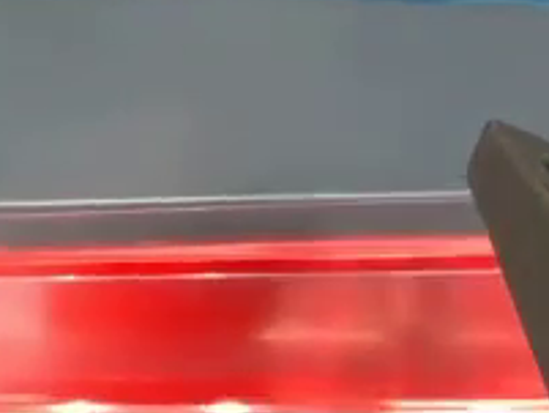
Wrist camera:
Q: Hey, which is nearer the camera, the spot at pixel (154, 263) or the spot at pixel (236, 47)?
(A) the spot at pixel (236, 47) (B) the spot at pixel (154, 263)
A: (B)
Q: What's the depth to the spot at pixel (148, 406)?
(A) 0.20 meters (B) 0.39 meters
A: (A)
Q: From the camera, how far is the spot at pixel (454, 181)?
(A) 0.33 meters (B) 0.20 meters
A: (B)
